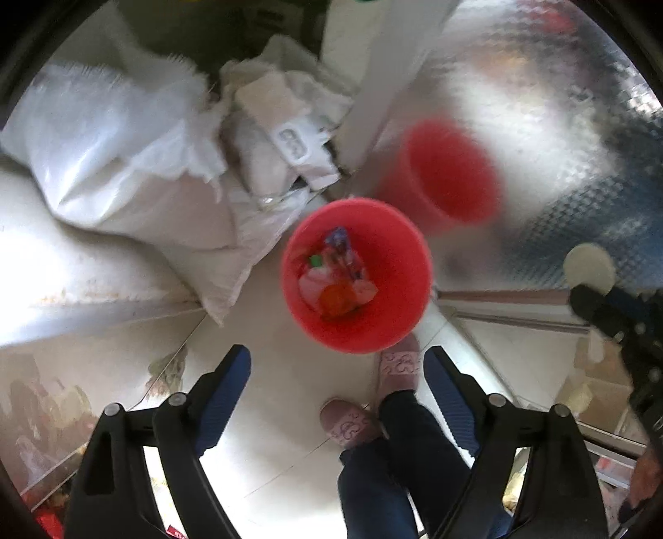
| the trash seen at column 336, row 274 camera distance | 21 inches |
